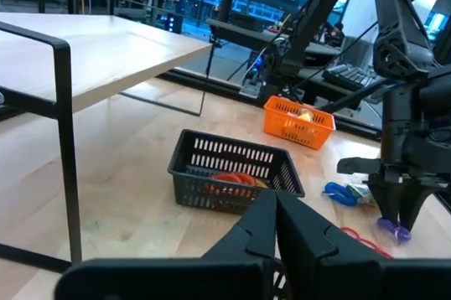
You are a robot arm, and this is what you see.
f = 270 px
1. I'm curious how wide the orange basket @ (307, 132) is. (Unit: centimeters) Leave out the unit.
14.2
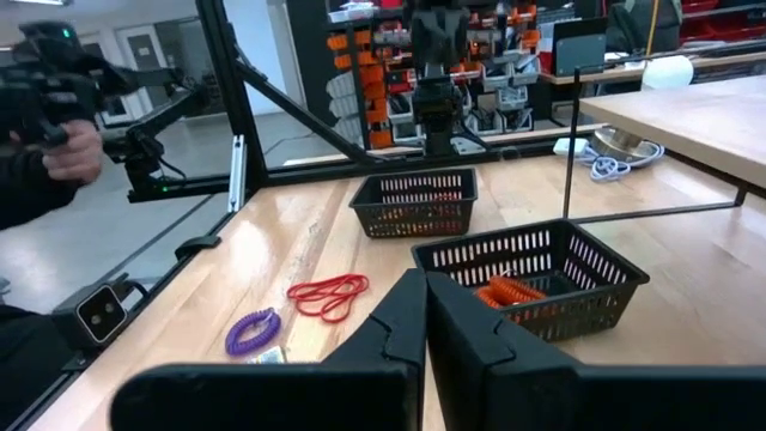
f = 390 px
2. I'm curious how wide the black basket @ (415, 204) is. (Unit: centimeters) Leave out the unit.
14.4
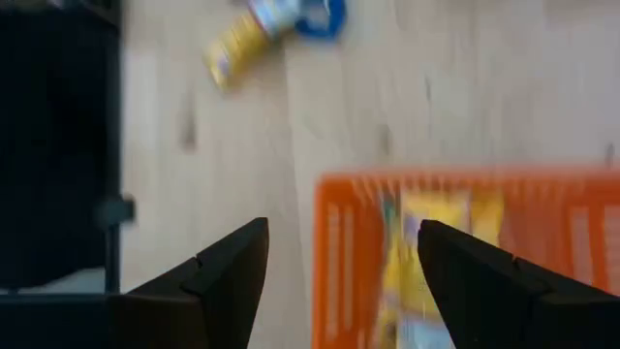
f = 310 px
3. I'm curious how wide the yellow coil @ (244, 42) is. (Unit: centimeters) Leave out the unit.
3.1
